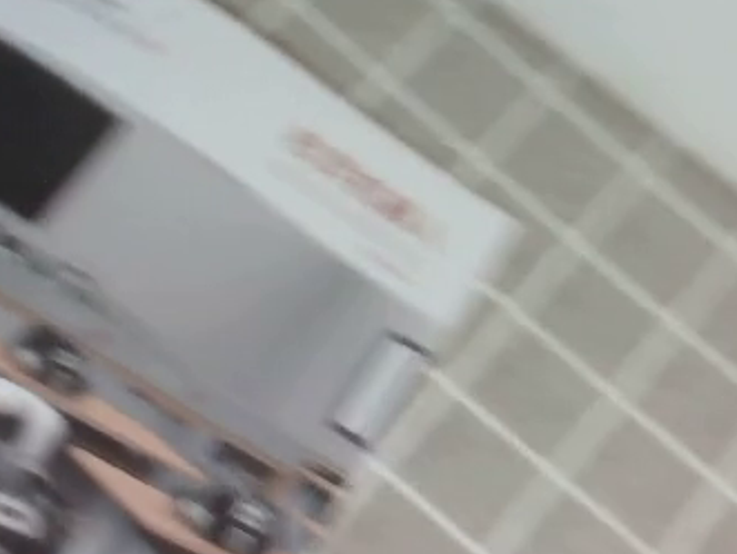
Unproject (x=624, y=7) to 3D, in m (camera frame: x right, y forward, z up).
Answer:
(0.093, 0.492, 0.098)

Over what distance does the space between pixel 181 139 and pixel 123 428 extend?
10.5 cm

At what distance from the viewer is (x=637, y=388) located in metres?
0.477

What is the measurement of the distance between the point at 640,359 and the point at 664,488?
4.7cm

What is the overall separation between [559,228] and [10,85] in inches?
7.87

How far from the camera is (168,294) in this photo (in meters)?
0.438

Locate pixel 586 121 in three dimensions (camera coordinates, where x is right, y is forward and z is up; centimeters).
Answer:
(8.3, 51.6, 6.0)

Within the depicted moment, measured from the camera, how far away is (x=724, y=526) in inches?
18.31

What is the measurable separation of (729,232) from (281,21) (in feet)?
0.610

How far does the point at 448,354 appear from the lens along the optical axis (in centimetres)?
46.3

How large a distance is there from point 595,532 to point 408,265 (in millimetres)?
110

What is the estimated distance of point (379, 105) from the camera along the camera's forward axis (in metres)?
0.494

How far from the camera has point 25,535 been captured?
0.394 metres

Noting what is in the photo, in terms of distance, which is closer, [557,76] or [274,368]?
[274,368]

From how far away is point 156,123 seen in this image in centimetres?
46.1

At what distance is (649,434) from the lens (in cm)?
47.1

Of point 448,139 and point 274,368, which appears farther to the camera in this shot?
point 448,139

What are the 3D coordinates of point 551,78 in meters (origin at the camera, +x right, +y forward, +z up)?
(0.070, 0.519, 0.076)

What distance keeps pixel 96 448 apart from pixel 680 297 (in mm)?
220

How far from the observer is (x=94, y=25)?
0.470 metres
